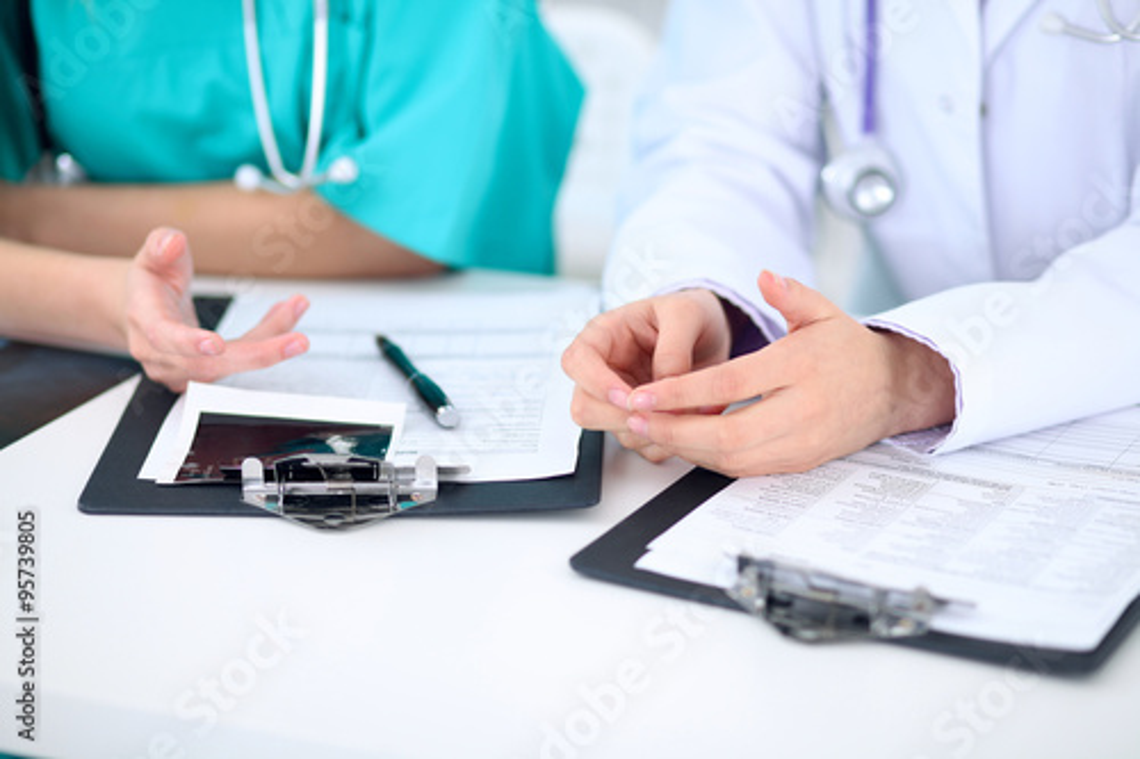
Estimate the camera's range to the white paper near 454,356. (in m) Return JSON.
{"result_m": 0.959}

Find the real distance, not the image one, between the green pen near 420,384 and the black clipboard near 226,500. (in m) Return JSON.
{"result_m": 0.138}

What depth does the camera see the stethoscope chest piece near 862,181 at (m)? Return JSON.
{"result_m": 1.021}

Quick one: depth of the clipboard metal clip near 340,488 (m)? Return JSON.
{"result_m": 0.797}

